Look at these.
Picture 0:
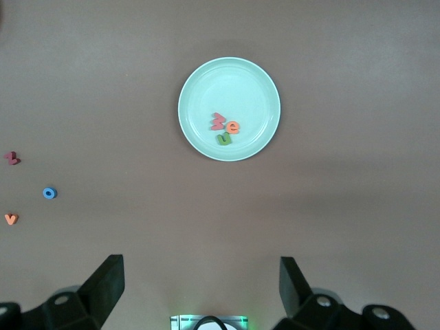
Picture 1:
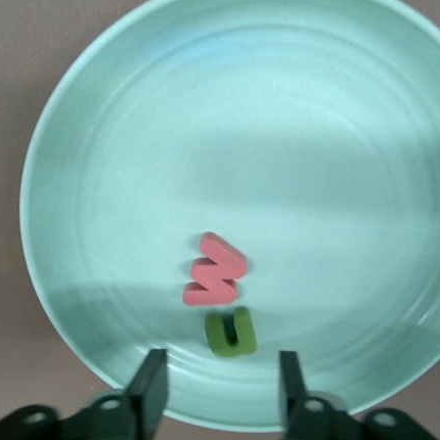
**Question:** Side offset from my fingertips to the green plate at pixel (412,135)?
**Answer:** It comes to 0.079 metres right.

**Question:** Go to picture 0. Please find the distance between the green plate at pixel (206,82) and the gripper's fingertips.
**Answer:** My estimate: 0.420 metres.

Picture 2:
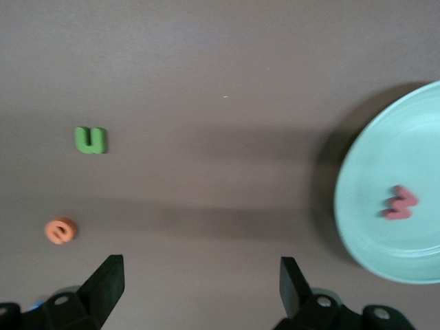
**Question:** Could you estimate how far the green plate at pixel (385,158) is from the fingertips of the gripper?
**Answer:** Around 0.198 metres, I'd say.

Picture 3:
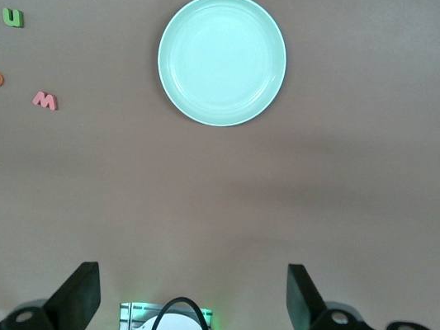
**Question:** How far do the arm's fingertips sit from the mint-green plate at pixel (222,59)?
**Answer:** 0.408 metres from the fingertips.

